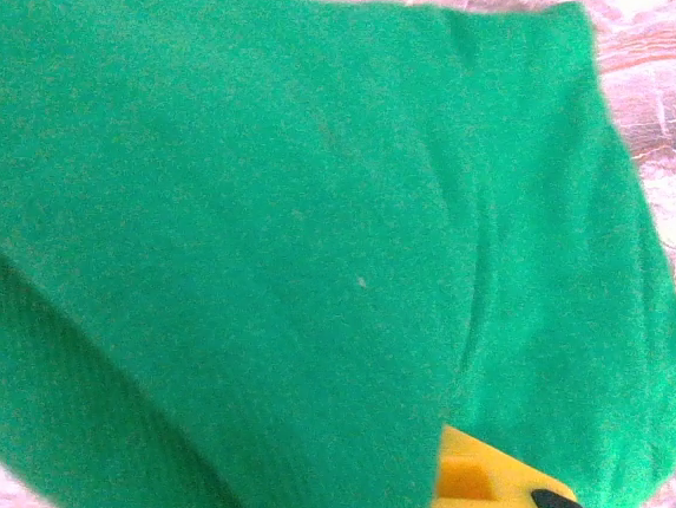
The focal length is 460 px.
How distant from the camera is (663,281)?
0.678 feet

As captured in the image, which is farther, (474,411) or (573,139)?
(573,139)

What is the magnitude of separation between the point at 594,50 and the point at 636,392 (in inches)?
6.34

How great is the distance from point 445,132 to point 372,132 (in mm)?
36

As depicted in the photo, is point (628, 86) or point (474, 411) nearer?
point (474, 411)

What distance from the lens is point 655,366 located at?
0.194m

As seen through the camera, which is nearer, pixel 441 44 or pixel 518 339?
pixel 518 339

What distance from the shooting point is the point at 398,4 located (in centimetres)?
21.5

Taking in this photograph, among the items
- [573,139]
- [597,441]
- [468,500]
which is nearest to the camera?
[468,500]

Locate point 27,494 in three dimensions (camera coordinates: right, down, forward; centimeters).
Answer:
(-11.6, 9.0, 17.2)

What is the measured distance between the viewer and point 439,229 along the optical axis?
0.601 ft

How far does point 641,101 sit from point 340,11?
0.151 meters

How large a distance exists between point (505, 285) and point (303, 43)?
0.134 m

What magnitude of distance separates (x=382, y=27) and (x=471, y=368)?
0.153 m

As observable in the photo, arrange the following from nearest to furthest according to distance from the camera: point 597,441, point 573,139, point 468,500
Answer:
1. point 468,500
2. point 597,441
3. point 573,139

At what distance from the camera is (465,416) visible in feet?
0.586

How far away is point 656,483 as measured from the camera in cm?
18.9

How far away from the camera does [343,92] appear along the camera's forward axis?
0.192 metres

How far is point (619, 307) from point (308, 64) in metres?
0.168

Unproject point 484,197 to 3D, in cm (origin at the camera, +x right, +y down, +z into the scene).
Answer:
(6.3, -2.4, 19.8)

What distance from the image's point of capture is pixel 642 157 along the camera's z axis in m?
0.217

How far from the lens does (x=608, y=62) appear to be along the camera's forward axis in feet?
0.730

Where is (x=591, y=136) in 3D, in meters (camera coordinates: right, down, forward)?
(0.118, -0.055, 0.212)
